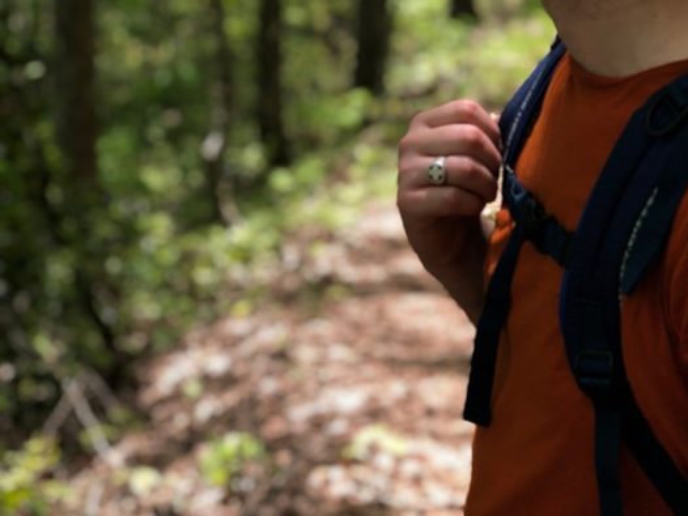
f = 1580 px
How far into the scene is the backpack shoulder strap located at (508, 260), counting from the camera in meters? Tell me briefly. It's roughly 1.35 m from the lens.
